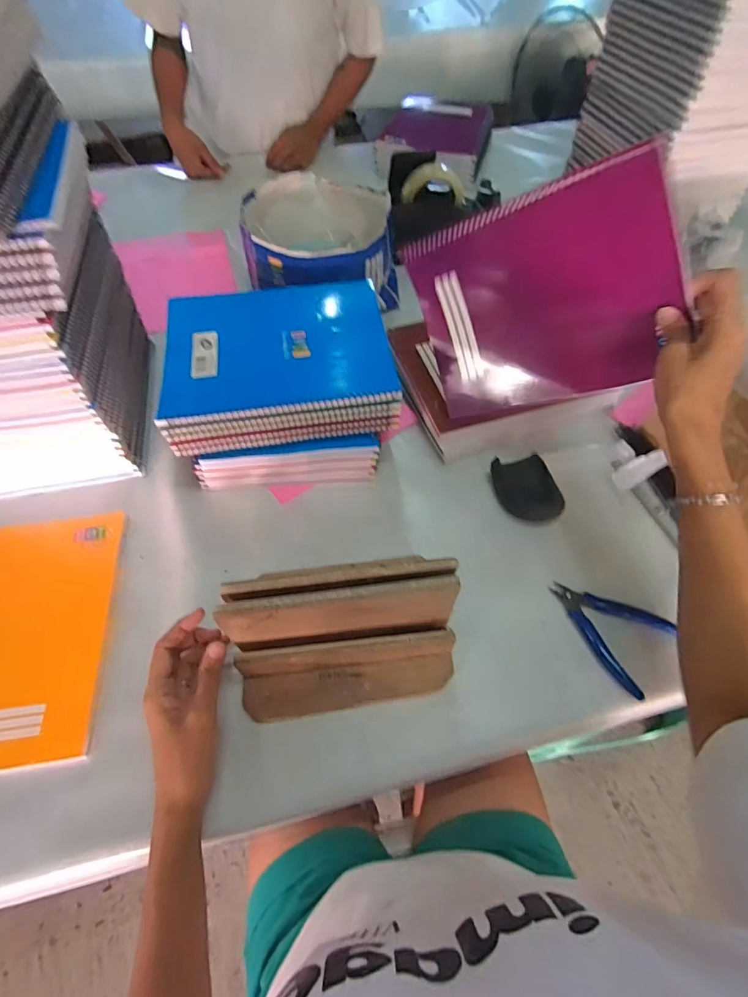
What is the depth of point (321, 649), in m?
0.357
